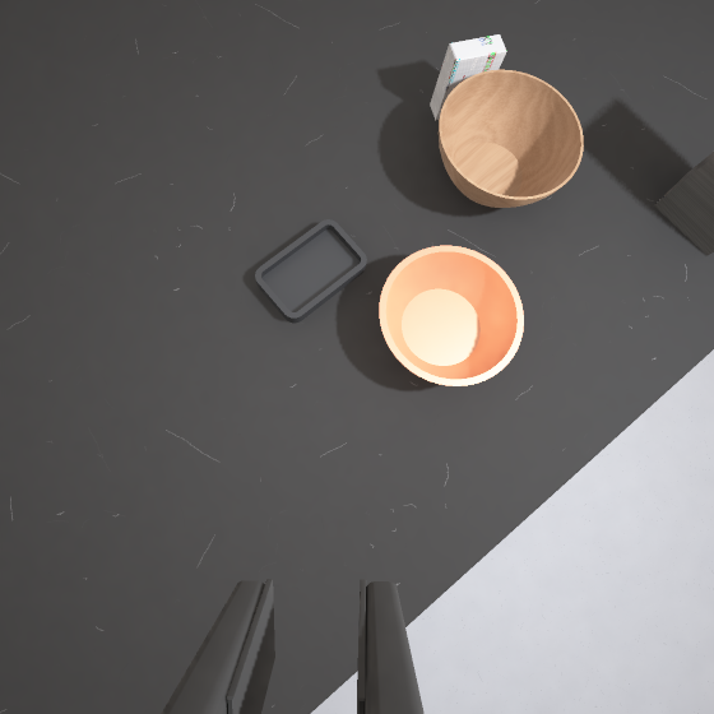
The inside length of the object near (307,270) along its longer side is 0.071 m.
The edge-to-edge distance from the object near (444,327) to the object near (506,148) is 0.041 m.
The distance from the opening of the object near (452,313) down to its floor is 0.033 m.
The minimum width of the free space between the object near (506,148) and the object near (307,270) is 0.089 m.
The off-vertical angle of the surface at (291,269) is 90 degrees.
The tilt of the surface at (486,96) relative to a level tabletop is 68 degrees.
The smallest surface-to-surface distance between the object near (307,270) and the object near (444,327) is 0.030 m.
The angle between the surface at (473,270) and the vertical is 24 degrees.
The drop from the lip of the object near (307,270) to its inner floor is 0.008 m.
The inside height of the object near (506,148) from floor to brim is 0.053 m.
